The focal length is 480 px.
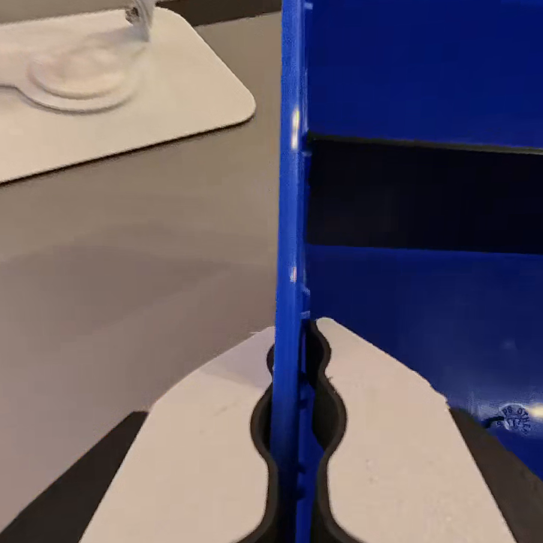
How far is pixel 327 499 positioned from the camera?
6.9cm

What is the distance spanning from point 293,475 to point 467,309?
135mm

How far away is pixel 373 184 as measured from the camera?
167 millimetres

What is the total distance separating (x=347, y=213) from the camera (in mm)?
183

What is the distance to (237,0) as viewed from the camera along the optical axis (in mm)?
520

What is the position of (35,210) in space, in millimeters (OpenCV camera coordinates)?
(-141, -33, 316)

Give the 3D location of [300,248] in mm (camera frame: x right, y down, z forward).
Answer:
(8, -4, 118)

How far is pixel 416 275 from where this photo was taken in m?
0.205

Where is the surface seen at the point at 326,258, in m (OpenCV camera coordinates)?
(0.024, -0.003, 0.204)

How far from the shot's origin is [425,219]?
0.609ft

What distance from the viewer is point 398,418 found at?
8.6 centimetres

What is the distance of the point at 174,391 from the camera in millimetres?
97

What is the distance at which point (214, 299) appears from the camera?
286 mm
